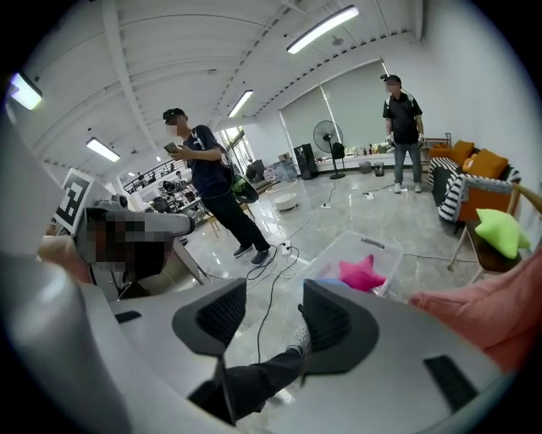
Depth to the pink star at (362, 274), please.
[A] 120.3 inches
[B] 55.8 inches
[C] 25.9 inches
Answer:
[C]
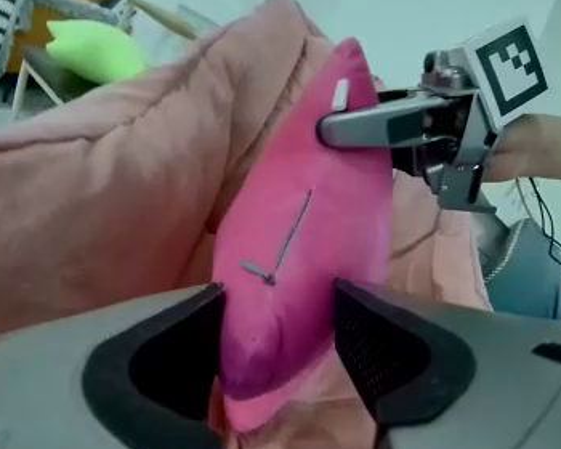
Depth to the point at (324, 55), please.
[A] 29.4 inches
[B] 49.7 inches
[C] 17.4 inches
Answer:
[C]
